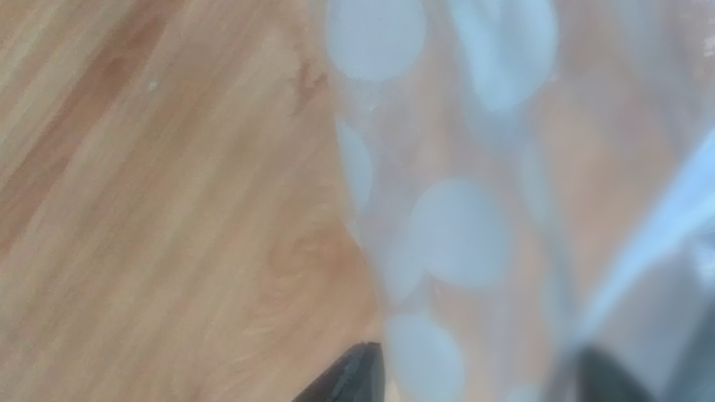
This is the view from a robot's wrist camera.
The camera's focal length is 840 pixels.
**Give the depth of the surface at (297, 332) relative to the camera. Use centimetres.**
It's about 35.5 cm away.

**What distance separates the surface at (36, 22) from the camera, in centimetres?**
Estimated at 33.2 cm.

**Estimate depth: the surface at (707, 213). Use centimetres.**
About 13.2 cm from the camera.

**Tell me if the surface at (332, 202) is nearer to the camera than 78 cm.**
Yes.

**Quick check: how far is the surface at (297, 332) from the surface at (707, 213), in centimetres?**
24.3 cm or so.

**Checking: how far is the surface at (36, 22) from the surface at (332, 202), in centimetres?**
About 12.8 cm apart.

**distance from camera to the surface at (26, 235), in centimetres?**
32.8 cm from the camera.

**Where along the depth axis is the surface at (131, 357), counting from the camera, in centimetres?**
33.6 cm, roughly.

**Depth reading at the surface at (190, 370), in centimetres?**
Maybe 34.2 cm.

